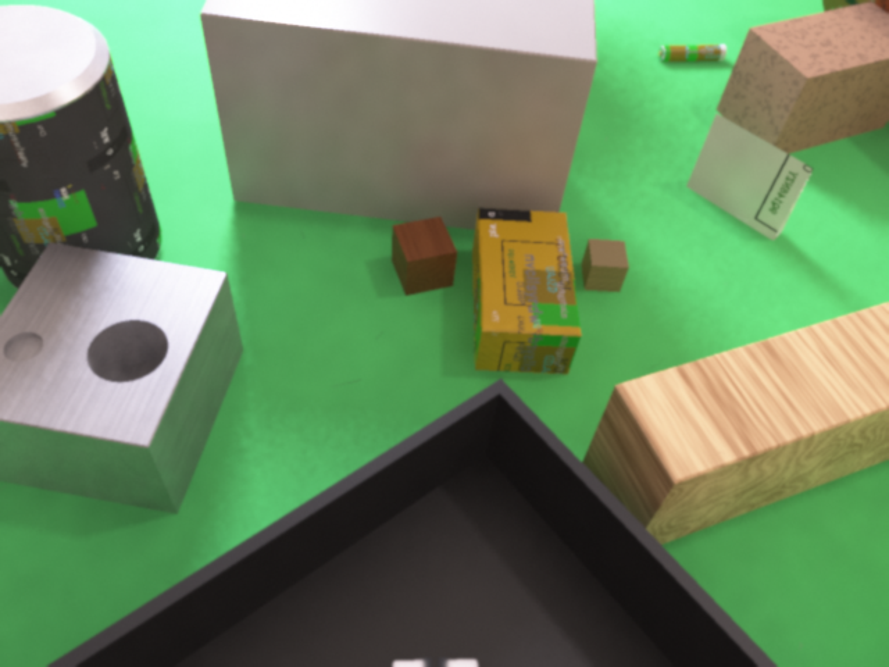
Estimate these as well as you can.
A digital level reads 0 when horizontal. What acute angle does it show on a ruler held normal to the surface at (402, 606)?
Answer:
90°.
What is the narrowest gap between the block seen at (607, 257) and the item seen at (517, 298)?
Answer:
13 mm.
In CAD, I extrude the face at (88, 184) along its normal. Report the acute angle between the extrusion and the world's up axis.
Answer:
90°.
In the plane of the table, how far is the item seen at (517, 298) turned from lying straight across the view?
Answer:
90°.
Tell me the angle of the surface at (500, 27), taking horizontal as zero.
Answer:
0°.
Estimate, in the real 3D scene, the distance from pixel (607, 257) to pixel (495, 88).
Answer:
99 mm.
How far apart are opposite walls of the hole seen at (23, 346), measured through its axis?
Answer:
14 mm.
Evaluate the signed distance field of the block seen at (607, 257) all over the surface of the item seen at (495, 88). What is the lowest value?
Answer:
21 mm.
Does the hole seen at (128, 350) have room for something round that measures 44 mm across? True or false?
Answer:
False.
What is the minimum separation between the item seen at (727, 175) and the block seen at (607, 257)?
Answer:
81 mm.
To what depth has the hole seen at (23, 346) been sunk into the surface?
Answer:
3 mm.
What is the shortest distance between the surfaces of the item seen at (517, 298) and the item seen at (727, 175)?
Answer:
100 mm.
